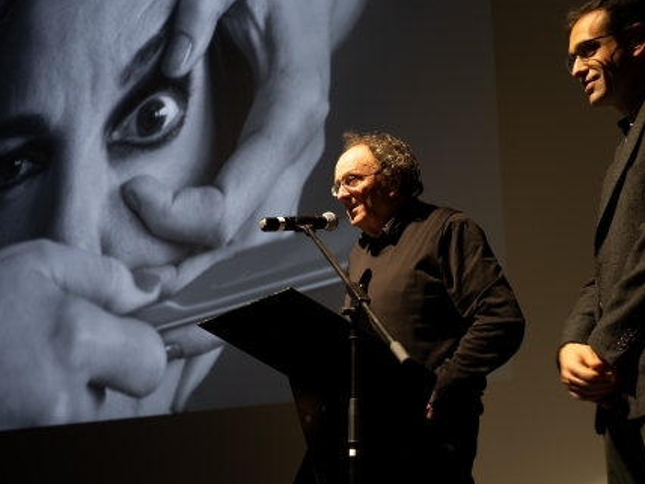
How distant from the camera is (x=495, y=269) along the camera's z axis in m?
2.17

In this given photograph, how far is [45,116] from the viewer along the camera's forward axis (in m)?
4.39

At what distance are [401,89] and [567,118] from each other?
0.62 metres

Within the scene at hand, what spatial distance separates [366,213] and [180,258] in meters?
1.59

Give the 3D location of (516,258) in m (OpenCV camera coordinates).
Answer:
(0.67, 0.06, 3.24)

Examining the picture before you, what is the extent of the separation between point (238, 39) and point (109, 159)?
30.9 inches

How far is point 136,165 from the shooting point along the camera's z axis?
4.03m

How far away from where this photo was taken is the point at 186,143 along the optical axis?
3923mm

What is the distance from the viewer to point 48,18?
4.53 m

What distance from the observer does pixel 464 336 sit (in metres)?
2.12

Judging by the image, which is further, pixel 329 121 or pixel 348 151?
pixel 329 121

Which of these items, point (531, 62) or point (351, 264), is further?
point (531, 62)

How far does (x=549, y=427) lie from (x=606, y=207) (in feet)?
4.82

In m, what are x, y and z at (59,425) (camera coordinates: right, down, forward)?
(-1.18, 0.82, 4.11)

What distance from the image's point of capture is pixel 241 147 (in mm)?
3774

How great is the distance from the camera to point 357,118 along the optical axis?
141 inches

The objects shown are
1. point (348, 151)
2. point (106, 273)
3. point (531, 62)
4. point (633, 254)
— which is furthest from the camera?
point (106, 273)

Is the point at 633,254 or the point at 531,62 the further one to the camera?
the point at 531,62

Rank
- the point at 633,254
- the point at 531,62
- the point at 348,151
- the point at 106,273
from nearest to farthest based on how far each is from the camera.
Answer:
the point at 633,254 → the point at 348,151 → the point at 531,62 → the point at 106,273

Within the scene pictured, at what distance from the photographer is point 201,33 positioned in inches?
159

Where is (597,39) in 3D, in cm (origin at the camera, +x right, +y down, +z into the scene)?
(54, -39, 186)

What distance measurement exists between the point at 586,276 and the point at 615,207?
141cm

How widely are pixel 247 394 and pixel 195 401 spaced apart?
0.25 meters
